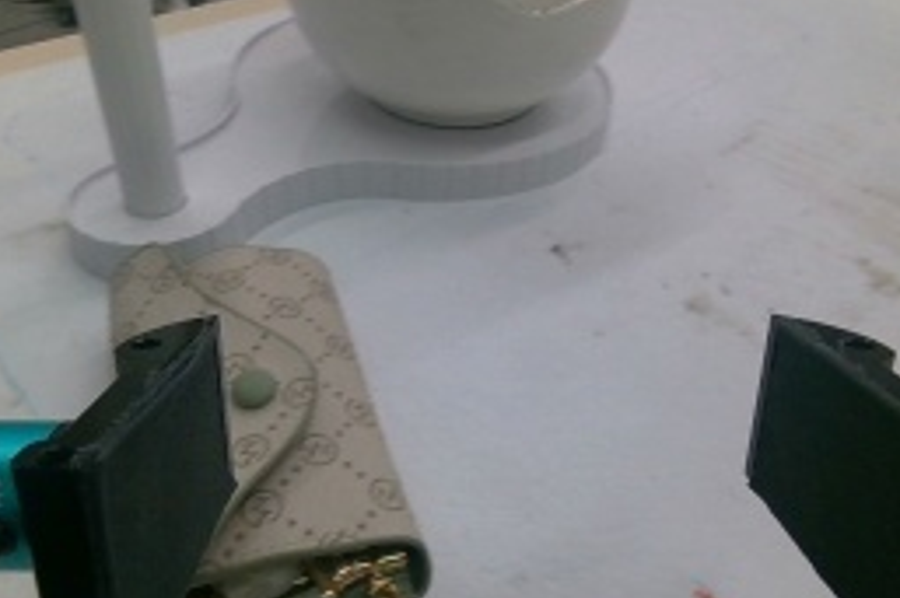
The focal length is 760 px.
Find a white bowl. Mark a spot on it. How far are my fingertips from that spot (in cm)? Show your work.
Where the fingertips would meet: pixel (489, 407), depth ≈ 11.4 cm
White bowl: pixel (457, 22), depth ≈ 24.8 cm
Ahead = object depth - fingertip depth = 24.8 - 11.4 = 13.4 cm
Right of the fingertips ≈ 0.1 cm
Down from the fingertips ≈ -11.7 cm
Total distance = √(ahead² + right² + down²) = √(13.4² + 0.1² + (-11.7)²) = 17.8 cm
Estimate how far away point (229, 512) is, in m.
0.151
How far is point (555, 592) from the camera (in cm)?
17.3
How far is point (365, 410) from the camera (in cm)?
18.1
